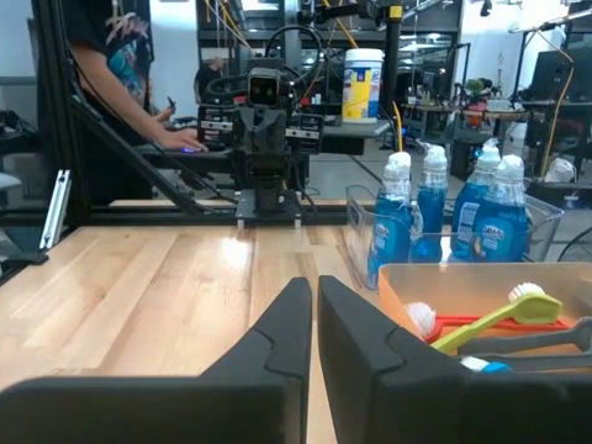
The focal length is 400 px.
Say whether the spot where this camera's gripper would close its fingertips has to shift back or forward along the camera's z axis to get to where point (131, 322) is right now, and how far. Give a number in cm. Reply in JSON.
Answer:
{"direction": "forward", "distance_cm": 33.2}

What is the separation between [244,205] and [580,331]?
0.553 metres

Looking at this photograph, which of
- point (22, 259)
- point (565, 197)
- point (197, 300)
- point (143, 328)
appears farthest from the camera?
point (565, 197)

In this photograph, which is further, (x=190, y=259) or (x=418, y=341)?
(x=190, y=259)

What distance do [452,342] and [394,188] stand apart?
207 millimetres

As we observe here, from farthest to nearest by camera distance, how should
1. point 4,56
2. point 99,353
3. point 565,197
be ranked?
point 4,56
point 565,197
point 99,353

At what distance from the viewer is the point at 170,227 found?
0.743 m

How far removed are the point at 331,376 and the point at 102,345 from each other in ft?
1.261

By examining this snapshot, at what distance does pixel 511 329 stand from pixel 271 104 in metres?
0.417

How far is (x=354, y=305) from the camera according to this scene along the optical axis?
8.6cm

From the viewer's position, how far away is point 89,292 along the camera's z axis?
49.9 centimetres

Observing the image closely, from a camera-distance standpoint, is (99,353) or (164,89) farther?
(164,89)

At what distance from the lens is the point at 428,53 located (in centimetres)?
576.0

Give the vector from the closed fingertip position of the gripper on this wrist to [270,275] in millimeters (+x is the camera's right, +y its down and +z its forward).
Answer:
(-42, 56, 456)

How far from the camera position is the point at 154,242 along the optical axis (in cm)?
67.3

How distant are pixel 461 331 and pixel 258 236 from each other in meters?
0.409

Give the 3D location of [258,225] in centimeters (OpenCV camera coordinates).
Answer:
(-7.2, 0.6, 75.4)

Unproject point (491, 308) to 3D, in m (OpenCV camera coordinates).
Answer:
(0.219, 0.098, 0.460)

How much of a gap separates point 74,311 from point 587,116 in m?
5.071

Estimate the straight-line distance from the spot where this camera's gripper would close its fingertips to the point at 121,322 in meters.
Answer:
0.397

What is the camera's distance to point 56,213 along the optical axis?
0.664 m

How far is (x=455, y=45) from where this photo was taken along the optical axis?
5423 millimetres

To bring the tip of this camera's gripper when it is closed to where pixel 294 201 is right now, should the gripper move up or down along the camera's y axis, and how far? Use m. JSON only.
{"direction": "up", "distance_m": 0.059}

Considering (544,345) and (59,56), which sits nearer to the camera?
(544,345)

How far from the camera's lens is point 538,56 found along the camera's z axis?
4.611m

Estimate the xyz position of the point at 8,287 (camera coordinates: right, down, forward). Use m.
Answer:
(-0.380, 0.087, 0.507)

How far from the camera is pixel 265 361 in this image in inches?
2.41
